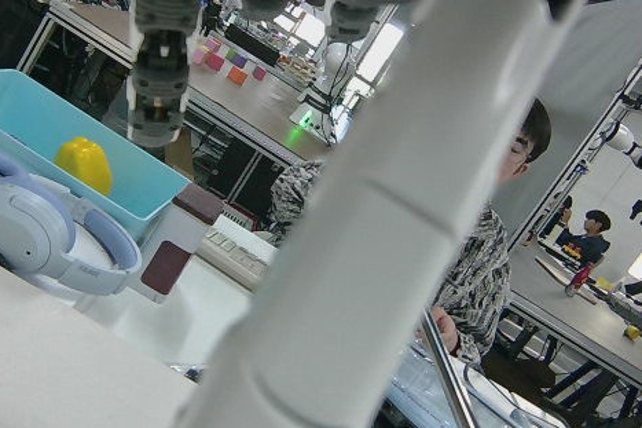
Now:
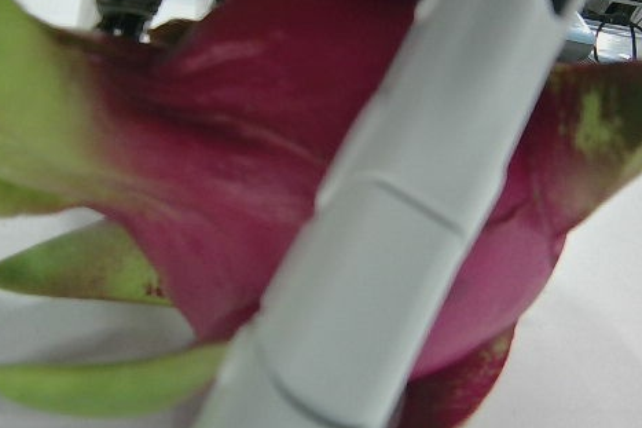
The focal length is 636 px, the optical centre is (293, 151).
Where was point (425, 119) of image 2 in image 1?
moved
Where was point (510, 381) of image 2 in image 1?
out of view
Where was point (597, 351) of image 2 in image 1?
out of view
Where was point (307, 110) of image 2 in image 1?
out of view
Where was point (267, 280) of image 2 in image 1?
out of view
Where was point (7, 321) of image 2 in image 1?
out of view
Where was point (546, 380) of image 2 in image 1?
out of view
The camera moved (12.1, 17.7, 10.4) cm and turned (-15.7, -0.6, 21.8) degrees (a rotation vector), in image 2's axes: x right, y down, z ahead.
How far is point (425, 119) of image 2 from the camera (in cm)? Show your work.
In image 1: it moved, so can't triangulate
Estimated depth ≈ 6.7 cm
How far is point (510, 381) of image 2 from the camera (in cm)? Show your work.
In image 1: out of view, so can't triangulate
Estimated depth ≈ 17.4 cm
